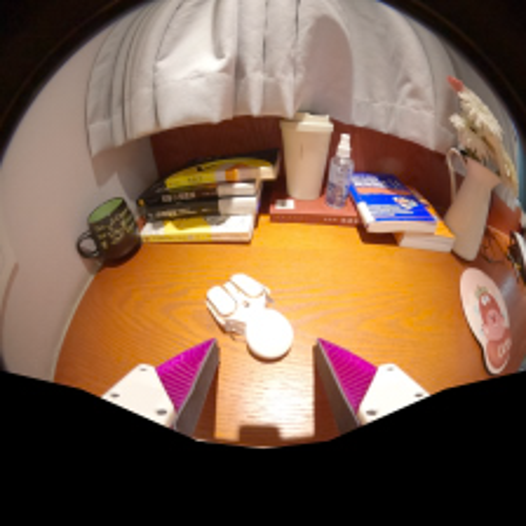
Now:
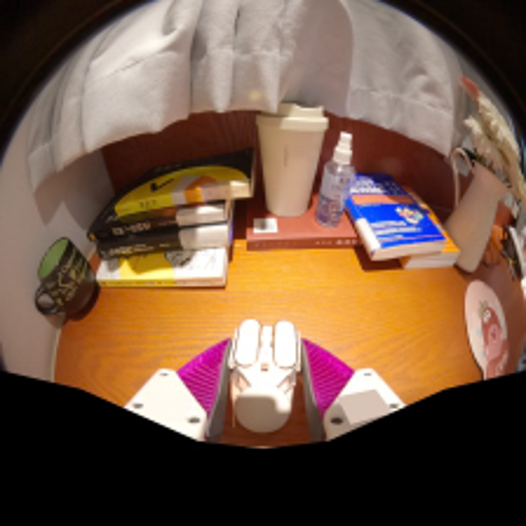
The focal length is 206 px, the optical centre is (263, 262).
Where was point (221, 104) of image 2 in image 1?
[256, 111]
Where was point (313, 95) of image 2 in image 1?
[323, 107]
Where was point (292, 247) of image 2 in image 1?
[305, 222]
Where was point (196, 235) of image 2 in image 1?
[231, 203]
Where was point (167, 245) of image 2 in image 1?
[208, 210]
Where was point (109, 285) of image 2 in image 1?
[151, 240]
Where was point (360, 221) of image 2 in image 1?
[360, 204]
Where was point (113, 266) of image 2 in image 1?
[158, 226]
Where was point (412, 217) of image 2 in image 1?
[406, 203]
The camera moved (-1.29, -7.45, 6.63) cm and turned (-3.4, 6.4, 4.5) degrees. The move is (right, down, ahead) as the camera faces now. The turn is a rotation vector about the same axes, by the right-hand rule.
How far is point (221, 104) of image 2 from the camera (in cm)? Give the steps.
Same point in image 1: (256, 111)
Lens distortion: too large to triangulate
Estimated depth ≈ 13.2 cm
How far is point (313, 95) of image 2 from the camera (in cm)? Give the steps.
Same point in image 1: (323, 107)
Lens distortion: too large to triangulate
Estimated depth ≈ 19.7 cm
